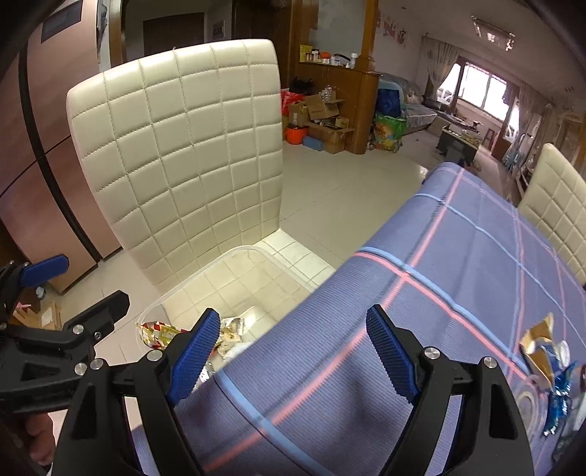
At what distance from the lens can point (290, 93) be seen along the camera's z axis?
1.862 m

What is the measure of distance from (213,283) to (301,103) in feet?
6.861

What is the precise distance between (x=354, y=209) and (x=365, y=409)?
1468mm

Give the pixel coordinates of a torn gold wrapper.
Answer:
(538,344)

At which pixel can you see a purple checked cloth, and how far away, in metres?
(458, 264), 0.197 metres

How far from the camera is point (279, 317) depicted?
468mm

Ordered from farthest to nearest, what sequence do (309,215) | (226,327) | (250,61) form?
(309,215)
(226,327)
(250,61)

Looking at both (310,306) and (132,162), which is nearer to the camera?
(310,306)

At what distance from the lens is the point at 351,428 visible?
0.105 m

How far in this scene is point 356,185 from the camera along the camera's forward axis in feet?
5.554

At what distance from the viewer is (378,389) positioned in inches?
4.83

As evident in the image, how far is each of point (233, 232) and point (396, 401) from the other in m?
0.492

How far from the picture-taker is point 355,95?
1691 mm

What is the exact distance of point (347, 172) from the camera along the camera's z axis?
182.0cm

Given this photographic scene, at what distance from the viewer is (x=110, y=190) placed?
0.258 metres

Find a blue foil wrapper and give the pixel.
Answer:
(560, 399)

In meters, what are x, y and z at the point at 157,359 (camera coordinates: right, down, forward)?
(-0.051, 0.041, 0.066)

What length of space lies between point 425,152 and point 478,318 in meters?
3.112

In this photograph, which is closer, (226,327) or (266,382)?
(266,382)

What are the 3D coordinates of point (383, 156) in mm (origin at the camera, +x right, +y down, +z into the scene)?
(974, -1006, 2146)
